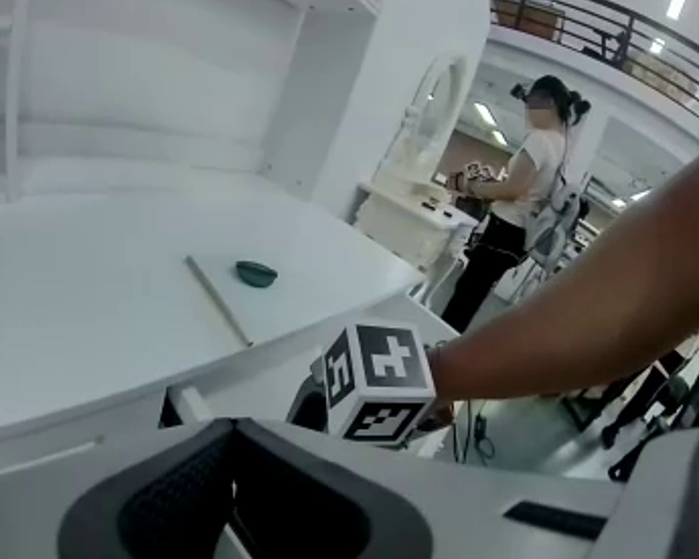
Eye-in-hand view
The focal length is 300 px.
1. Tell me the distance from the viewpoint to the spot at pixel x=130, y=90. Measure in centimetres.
Somewhere near 47.7 centimeters.
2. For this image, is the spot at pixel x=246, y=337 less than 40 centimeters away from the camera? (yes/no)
yes
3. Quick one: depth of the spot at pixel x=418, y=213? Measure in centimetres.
About 147.1 centimeters.
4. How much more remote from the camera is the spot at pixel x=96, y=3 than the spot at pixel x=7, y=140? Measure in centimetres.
11.3 centimeters more distance.
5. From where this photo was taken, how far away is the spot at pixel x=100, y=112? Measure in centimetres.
Close to 44.6 centimeters.
